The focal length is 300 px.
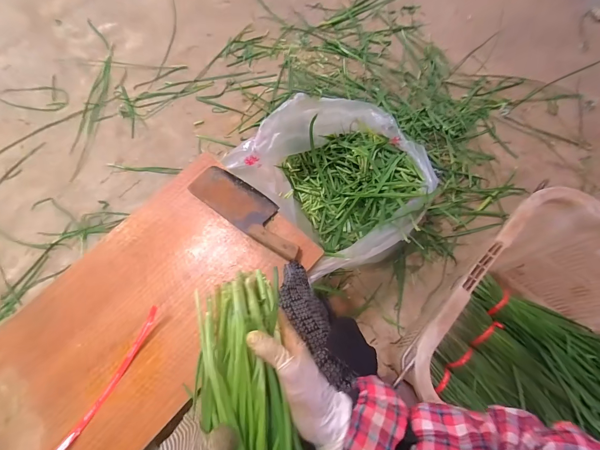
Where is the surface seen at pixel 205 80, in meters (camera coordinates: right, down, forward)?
(-0.357, -0.549, 1.125)

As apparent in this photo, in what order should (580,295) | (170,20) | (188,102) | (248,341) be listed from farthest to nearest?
(170,20)
(188,102)
(580,295)
(248,341)

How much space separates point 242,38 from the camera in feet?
3.976

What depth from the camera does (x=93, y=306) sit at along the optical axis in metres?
0.557

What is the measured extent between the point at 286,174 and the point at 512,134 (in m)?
0.789

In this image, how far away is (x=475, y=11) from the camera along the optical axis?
1178mm

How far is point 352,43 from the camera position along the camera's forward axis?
1181 mm

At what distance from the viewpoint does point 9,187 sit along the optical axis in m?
1.013

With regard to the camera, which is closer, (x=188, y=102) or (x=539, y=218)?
(x=539, y=218)

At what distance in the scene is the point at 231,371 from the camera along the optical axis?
0.288 m

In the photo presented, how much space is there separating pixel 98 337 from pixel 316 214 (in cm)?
58.7

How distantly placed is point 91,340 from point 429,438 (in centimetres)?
56.2

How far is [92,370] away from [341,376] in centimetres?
44.2

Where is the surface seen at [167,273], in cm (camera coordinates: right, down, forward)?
(-25.8, 9.4, 57.6)

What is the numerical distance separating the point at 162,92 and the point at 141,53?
0.247 metres

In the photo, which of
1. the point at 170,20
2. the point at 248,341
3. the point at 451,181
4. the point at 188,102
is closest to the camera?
the point at 248,341

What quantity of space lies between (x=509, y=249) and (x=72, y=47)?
1.734 meters

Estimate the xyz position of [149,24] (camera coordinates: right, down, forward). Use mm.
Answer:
(-643, -854, 1268)

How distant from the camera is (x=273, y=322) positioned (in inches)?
12.57

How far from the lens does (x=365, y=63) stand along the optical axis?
3.785ft

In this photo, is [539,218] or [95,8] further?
[95,8]

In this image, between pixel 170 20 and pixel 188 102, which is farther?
pixel 170 20

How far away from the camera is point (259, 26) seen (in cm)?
123.4
